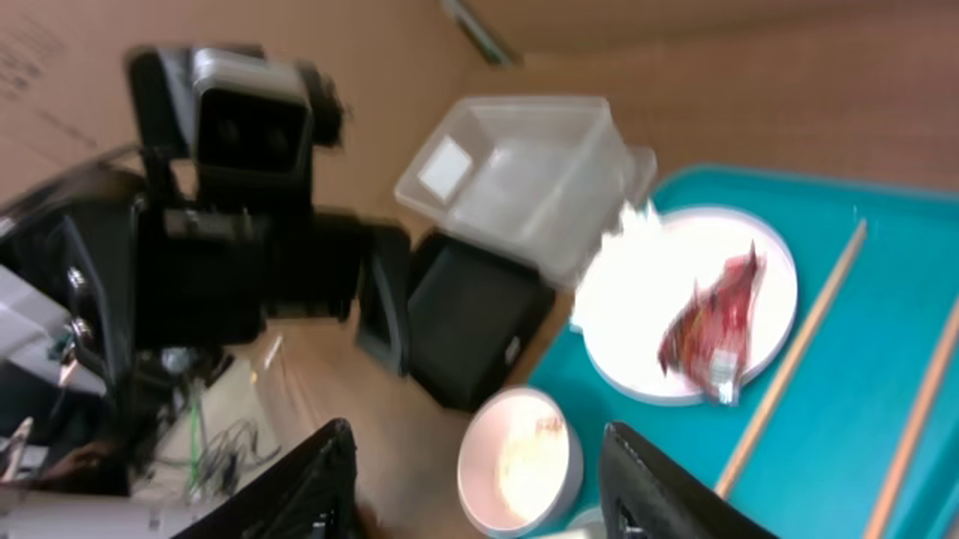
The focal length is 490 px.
gripper-frame vertical shift to the teal tray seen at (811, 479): down 19 cm
the small white plate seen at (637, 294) sideways correction: right 15 cm
left/right shift for the teal tray: right 22 cm
the small white plate along-axis distance ahead of gripper: 34 cm
jaw tips to the teal tray forward along the gripper's pointing direction: 16 cm
